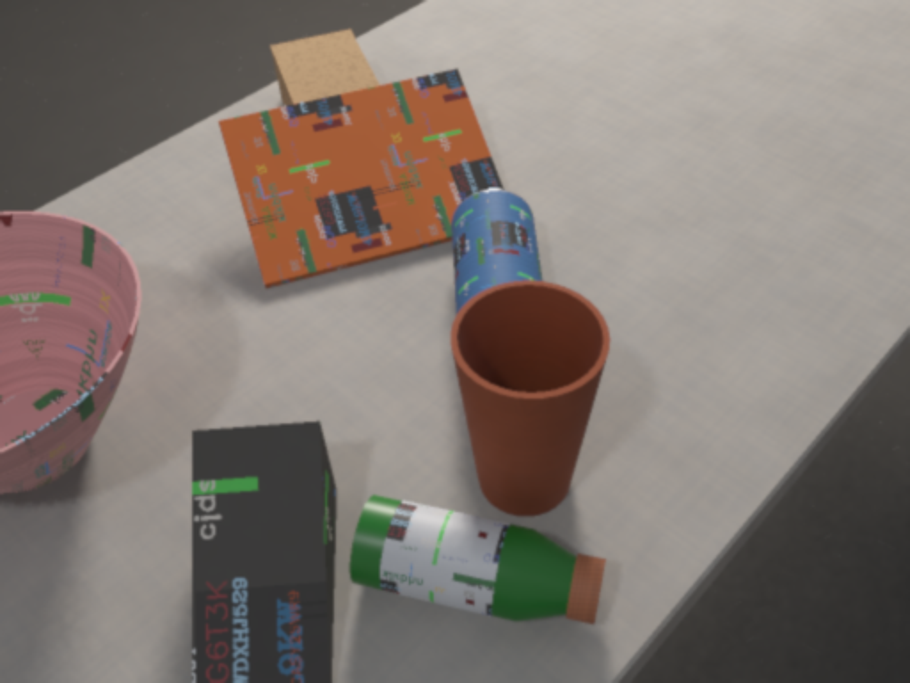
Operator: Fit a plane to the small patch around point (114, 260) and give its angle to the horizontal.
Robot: about 67°
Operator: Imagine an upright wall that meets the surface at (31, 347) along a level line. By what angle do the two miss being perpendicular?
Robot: about 57°
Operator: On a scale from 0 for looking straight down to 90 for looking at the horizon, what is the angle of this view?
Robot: about 42°
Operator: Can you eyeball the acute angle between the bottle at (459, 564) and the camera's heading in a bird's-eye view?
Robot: about 73°
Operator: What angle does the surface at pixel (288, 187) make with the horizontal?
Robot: about 24°
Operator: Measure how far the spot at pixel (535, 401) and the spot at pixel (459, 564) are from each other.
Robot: about 8.6 centimetres
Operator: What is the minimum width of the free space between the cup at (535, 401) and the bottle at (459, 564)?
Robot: about 1.8 centimetres
